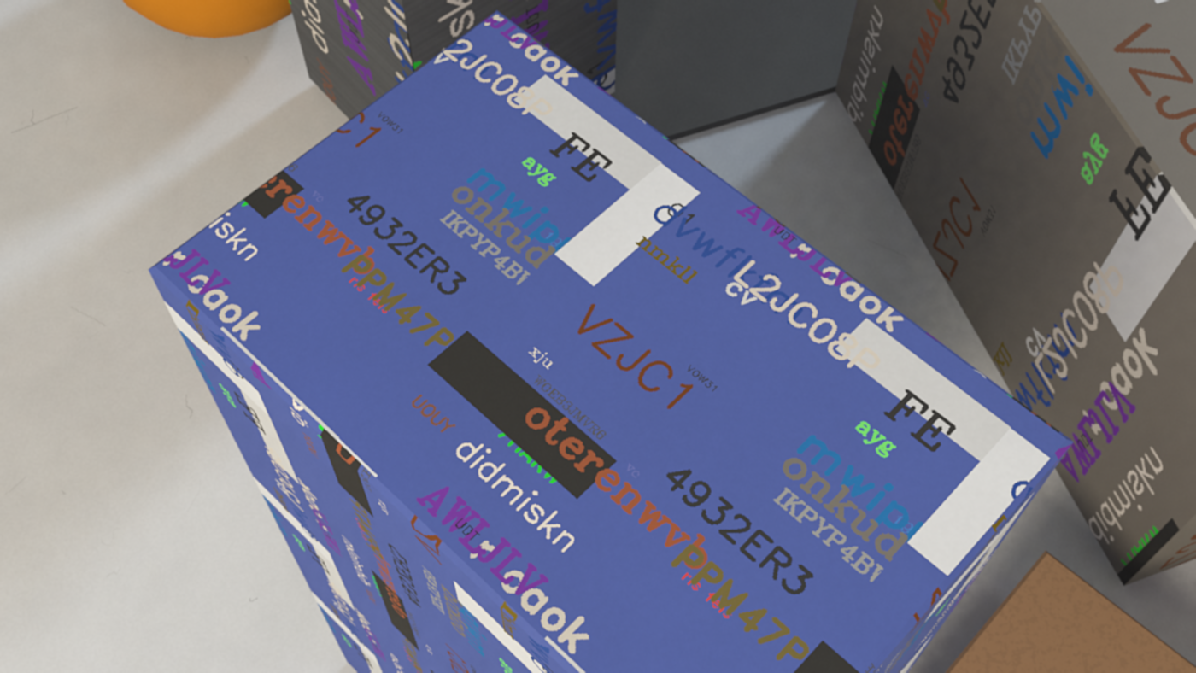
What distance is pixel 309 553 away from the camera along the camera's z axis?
251 mm

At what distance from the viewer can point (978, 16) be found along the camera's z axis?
33.1 centimetres

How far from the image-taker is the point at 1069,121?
12.08 inches

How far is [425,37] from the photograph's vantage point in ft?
1.117

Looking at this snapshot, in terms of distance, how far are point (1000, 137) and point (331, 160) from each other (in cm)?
20.3

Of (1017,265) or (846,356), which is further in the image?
(1017,265)

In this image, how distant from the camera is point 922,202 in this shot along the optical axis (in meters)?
0.391

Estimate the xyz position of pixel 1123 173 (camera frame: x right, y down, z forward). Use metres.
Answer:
(0.113, -0.035, 0.293)

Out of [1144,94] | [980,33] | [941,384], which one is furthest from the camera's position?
[980,33]

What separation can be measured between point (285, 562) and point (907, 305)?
0.184 meters

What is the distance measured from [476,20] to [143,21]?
14.7 centimetres

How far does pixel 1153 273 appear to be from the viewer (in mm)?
293

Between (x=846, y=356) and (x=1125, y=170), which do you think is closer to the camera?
(x=846, y=356)

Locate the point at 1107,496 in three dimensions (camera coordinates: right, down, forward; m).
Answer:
(0.127, 0.040, 0.340)

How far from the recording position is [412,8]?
1.081ft

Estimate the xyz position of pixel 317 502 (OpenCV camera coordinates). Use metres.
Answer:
(-0.042, 0.025, 0.206)

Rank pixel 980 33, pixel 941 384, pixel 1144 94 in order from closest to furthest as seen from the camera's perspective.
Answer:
pixel 941 384
pixel 1144 94
pixel 980 33

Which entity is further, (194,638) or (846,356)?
(194,638)

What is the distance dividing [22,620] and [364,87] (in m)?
0.167

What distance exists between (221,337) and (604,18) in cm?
23.7

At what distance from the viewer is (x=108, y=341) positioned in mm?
380

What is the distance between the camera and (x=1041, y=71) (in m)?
0.311

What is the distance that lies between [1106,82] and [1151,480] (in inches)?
3.70
